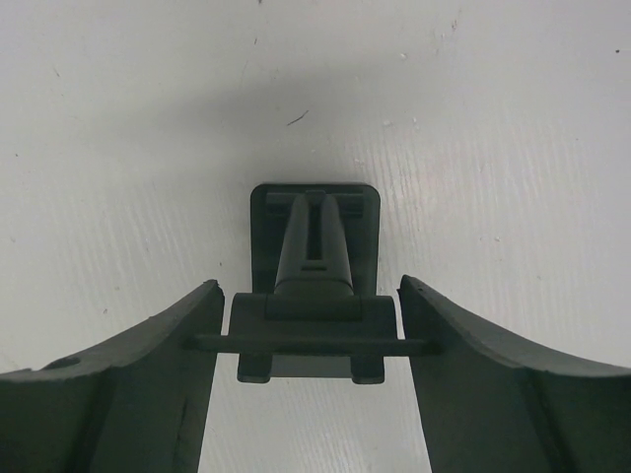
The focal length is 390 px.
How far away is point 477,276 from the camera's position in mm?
224

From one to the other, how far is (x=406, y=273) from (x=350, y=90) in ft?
0.354

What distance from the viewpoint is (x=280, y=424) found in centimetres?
24.2

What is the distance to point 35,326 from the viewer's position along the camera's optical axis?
23.5cm

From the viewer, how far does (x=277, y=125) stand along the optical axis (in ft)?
0.698

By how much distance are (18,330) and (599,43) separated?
37.3 cm

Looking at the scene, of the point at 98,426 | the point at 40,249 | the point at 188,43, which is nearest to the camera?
the point at 98,426

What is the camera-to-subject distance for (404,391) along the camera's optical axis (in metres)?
0.237

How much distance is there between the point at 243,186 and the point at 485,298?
156 millimetres

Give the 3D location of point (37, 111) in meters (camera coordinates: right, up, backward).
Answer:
(-0.157, 0.073, -0.214)

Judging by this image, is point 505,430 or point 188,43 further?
point 188,43

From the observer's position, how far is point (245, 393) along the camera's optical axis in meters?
0.239

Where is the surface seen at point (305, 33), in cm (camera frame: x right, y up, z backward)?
(-0.6, 11.2, -20.5)

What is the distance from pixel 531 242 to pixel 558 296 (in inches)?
1.45

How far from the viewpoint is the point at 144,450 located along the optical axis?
3.16 inches

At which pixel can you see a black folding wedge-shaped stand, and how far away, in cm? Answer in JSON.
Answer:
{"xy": [315, 227], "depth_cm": 15.7}

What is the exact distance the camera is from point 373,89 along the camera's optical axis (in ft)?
0.685

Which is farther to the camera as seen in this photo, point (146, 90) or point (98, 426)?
point (146, 90)
